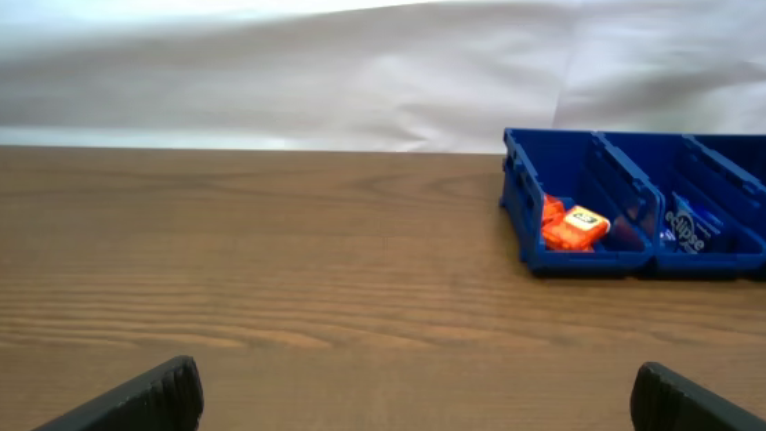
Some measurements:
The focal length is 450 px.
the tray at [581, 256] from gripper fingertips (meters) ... 0.32
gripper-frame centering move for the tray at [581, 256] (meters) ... right 0.13 and down 0.12
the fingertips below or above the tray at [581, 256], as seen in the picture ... below
